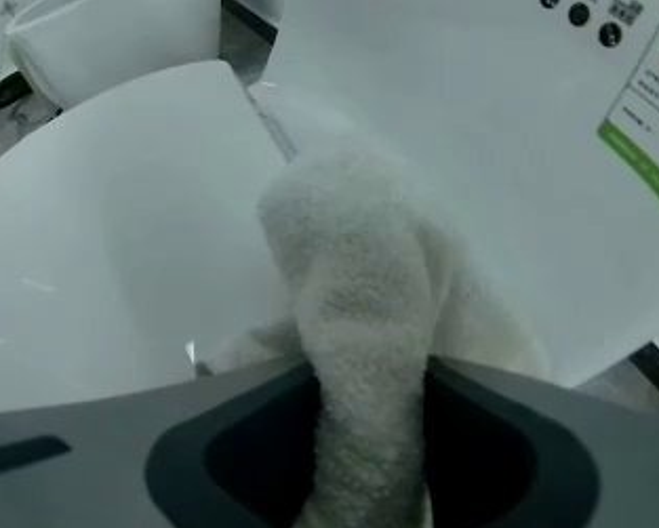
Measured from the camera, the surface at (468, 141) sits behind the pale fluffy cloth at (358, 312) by 5.7 cm.
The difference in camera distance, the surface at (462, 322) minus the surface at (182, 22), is -55.5 cm.
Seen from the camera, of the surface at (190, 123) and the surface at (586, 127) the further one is the surface at (190, 123).
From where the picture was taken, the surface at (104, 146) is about 20.9 cm away.
